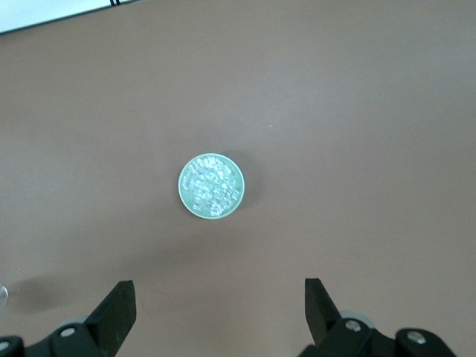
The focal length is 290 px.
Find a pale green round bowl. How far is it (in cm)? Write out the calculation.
Pixel: (210, 180)
Edge pixels: (178, 186), (244, 186)
Apparent span = 244 - 178 = 66 px
Actual span: about 13.5 cm
Depth = focal length * actual span / apparent span = 290 * 13.5 / 66 = 59.3 cm
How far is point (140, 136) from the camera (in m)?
0.626
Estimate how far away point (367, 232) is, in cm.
66.0
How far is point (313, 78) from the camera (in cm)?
62.3
